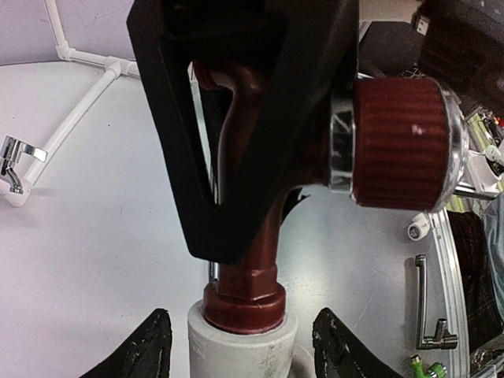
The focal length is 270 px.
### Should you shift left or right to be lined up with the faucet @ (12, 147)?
left

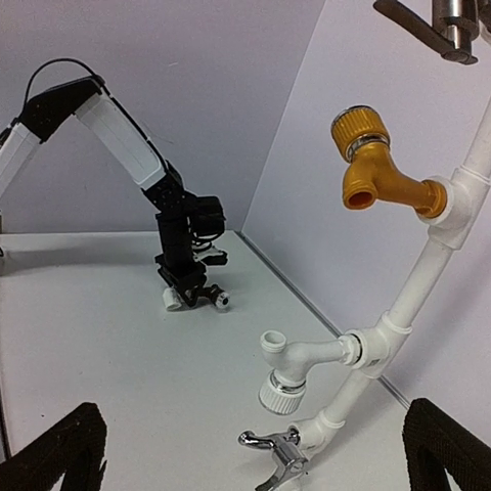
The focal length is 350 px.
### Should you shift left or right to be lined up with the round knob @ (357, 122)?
right

